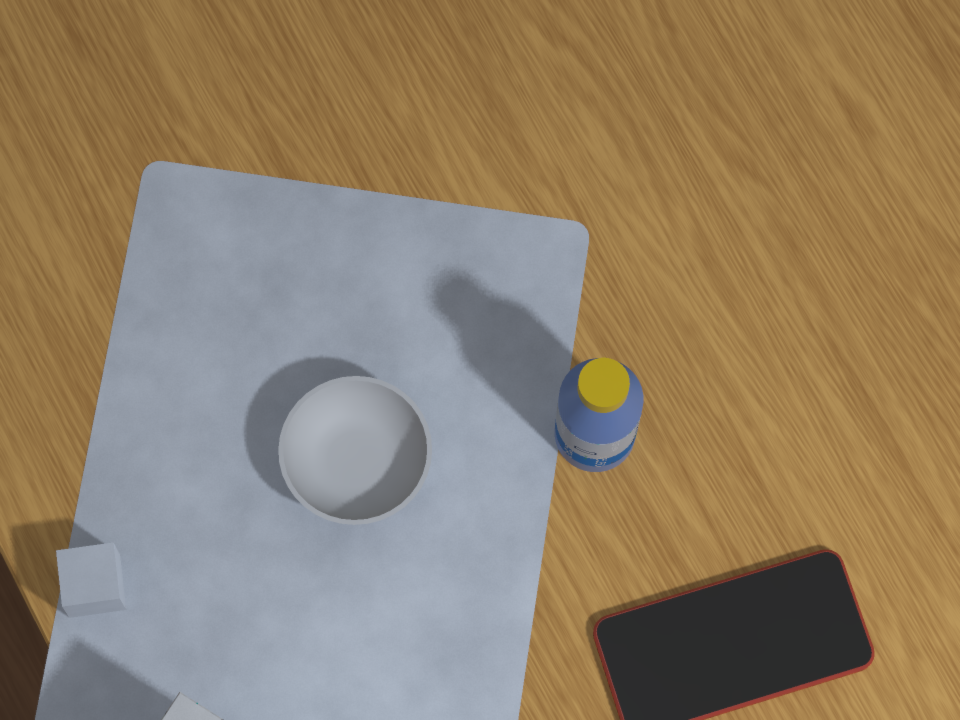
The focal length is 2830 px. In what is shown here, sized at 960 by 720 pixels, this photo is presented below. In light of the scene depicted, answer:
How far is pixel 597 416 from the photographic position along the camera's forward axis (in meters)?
1.661

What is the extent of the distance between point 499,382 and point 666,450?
0.369 feet

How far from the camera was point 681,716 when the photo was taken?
170.1cm

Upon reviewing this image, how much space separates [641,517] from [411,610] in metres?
0.153

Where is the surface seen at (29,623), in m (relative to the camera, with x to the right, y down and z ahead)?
(-0.420, 0.245, 2.634)

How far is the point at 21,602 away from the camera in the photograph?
2.640 meters

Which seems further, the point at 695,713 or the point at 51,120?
the point at 51,120

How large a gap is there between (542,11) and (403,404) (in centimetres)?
28.6

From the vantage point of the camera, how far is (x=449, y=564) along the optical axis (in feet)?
5.689

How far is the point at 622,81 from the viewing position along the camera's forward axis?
1.825 meters

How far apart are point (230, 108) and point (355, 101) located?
8.0cm

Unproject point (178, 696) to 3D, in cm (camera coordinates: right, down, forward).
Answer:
(-17.4, 19.4, 163.2)

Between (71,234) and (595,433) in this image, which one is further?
(71,234)

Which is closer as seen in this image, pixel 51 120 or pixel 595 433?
pixel 595 433

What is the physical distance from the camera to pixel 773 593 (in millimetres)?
1723

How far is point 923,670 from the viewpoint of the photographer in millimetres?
1718

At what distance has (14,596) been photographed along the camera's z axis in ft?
8.665
